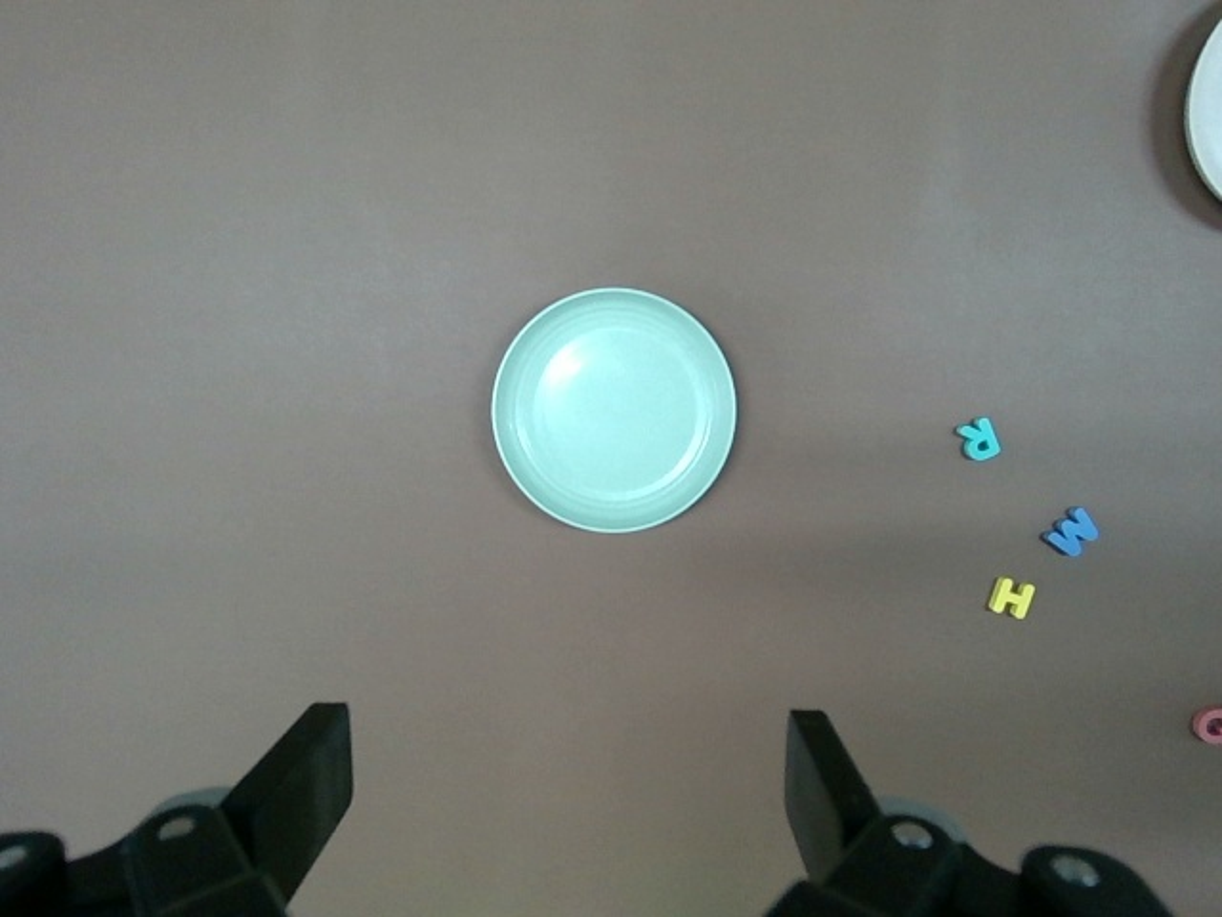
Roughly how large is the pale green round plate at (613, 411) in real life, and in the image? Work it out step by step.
Real size ≈ 20.1 cm
Edges: (491, 411), (737, 411)
Apparent size = 737 - 491 = 246 px
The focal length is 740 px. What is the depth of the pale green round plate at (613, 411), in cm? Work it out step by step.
Distance from the camera = focal length × real size / apparent size = 740 × 20.1 / 246 = 60.5 cm
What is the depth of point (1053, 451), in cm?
63.2
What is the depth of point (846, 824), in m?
0.11
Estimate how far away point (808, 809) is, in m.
0.13
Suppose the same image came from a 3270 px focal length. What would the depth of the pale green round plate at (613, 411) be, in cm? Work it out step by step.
Distance from the camera = focal length × real size / apparent size = 3270 × 20.1 / 246 = 267.2 cm
